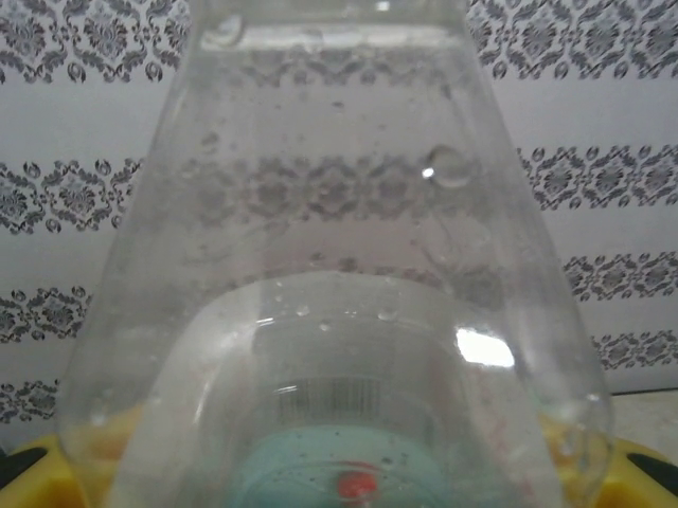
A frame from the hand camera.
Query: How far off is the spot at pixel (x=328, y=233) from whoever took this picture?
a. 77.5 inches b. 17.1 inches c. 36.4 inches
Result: b
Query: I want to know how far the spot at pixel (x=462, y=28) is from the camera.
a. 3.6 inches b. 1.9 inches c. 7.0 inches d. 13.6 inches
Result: d
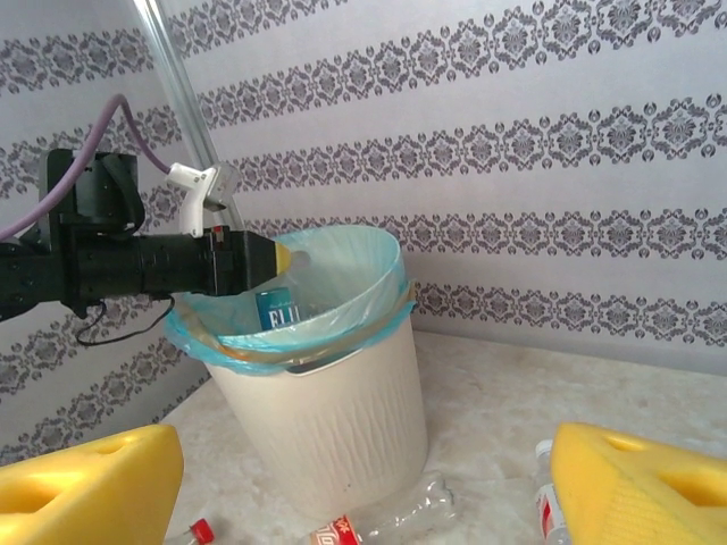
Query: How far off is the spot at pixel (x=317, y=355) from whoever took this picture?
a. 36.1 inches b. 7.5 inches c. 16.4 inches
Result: c
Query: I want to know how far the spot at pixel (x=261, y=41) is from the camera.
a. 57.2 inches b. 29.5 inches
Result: b
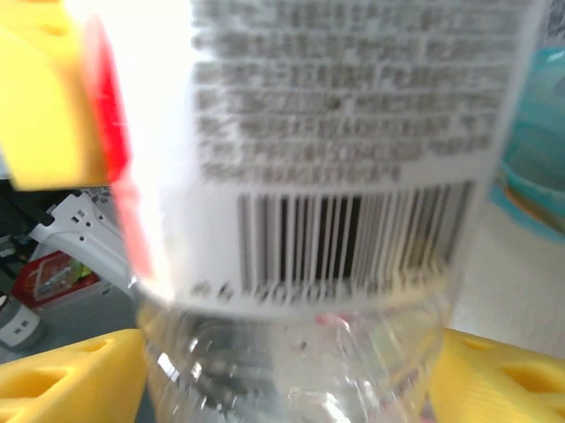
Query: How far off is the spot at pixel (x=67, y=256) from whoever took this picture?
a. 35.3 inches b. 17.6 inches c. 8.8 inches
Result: a
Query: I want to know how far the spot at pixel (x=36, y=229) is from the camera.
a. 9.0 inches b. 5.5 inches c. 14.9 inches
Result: c
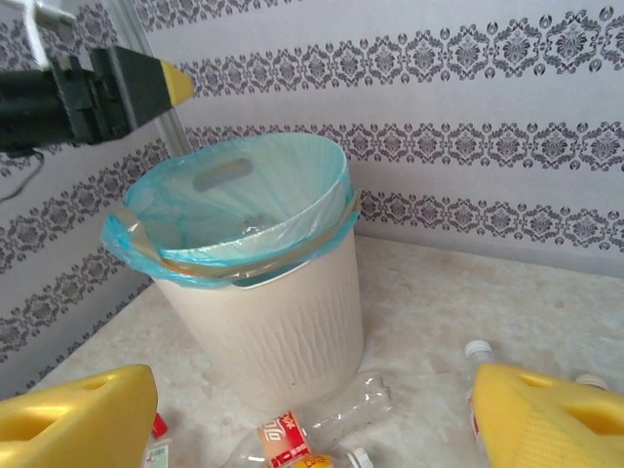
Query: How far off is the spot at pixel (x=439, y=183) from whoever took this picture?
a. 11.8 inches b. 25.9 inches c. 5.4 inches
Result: b
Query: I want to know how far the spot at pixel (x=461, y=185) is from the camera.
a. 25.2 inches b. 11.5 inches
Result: a
